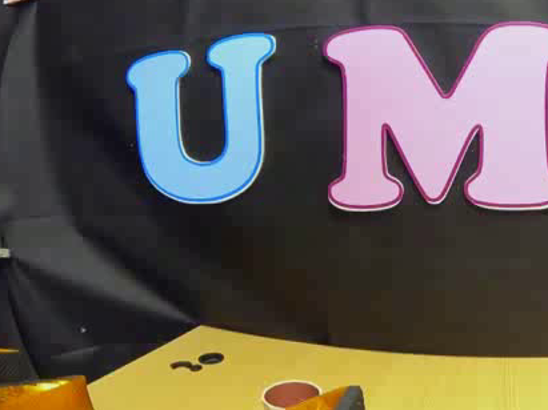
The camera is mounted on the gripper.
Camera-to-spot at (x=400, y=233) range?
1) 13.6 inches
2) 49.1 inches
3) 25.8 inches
3)
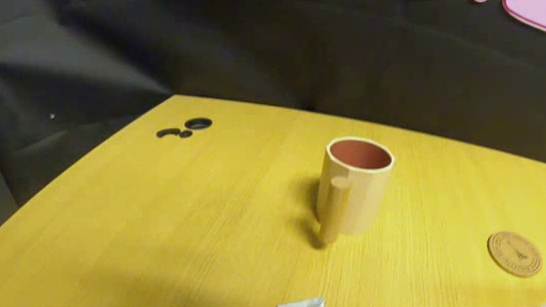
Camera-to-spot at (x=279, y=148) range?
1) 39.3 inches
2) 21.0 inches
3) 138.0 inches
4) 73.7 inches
2)
